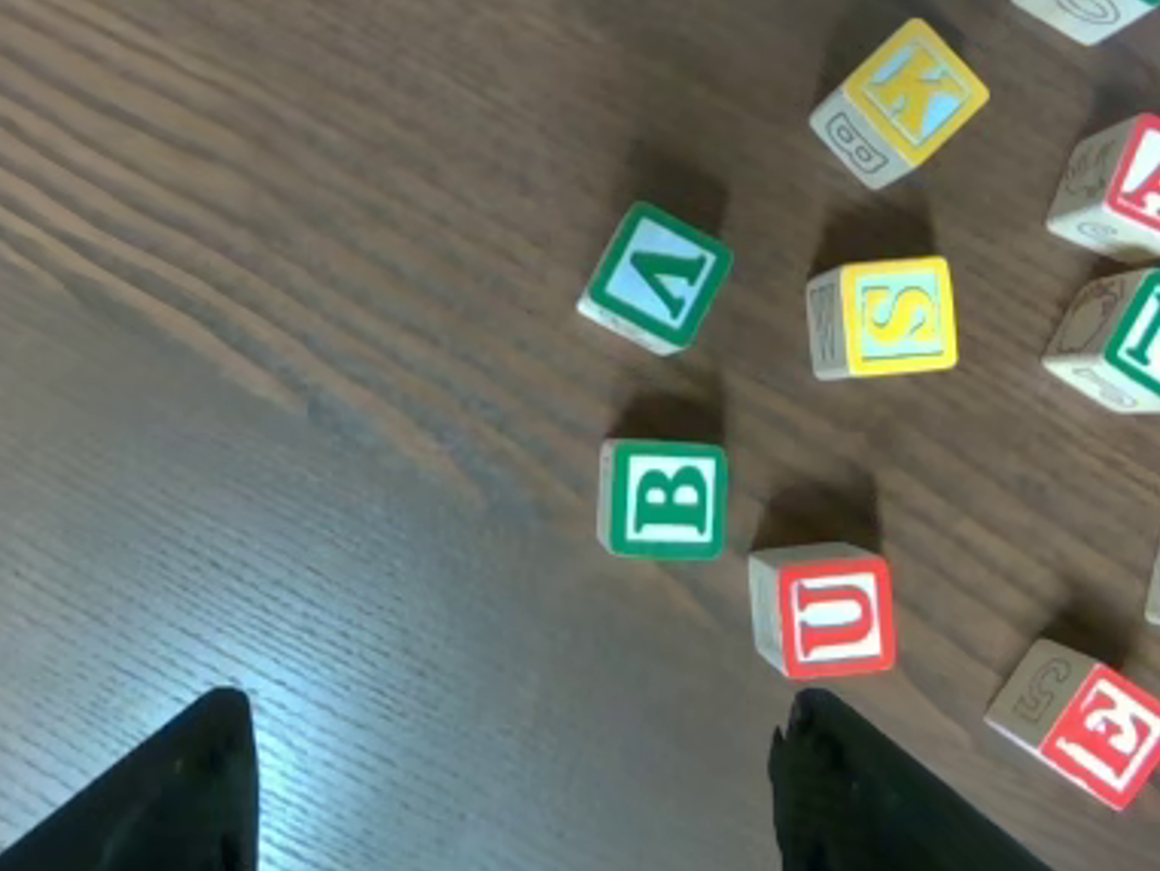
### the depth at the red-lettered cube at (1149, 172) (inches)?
Approximately 10.4 in

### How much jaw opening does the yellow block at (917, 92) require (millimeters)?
Approximately 30 mm

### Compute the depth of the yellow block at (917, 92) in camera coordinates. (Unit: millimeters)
Approximately 264 mm

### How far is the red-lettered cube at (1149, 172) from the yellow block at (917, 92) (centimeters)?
Approximately 6.7 cm

